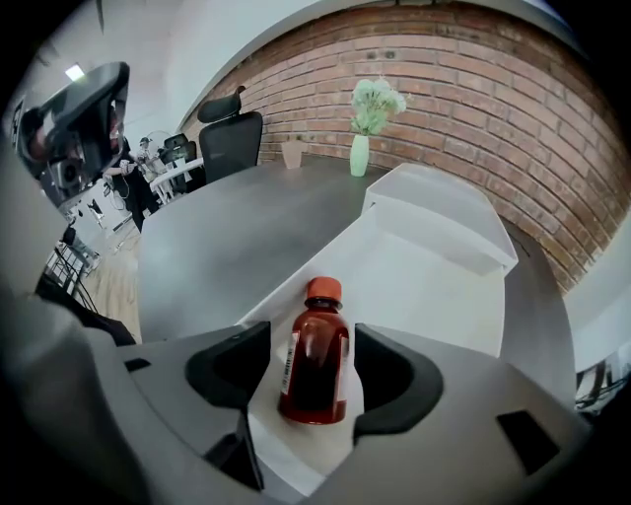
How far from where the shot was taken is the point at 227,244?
260 mm

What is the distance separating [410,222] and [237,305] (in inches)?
9.51

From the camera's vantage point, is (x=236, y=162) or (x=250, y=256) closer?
(x=250, y=256)

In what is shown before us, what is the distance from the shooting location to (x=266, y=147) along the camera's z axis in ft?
2.98

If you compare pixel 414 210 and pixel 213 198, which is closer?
pixel 414 210

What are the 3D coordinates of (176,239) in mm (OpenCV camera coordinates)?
(-332, -28, 286)

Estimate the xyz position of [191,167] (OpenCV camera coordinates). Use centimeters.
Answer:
(-136.3, -93.3, 125.5)

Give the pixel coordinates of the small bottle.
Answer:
[315, 360]

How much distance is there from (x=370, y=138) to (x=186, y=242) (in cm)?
71.3

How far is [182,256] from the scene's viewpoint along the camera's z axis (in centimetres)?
24.3

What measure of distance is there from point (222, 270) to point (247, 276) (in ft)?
0.17

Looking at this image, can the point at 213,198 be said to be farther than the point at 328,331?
Yes

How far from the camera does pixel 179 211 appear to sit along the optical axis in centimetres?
38.4

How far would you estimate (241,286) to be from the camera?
198 mm

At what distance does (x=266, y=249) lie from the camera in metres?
0.25

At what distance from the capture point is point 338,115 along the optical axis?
51.4 cm

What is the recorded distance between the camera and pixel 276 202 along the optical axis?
356mm

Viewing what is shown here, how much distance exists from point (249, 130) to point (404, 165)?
74.5 cm
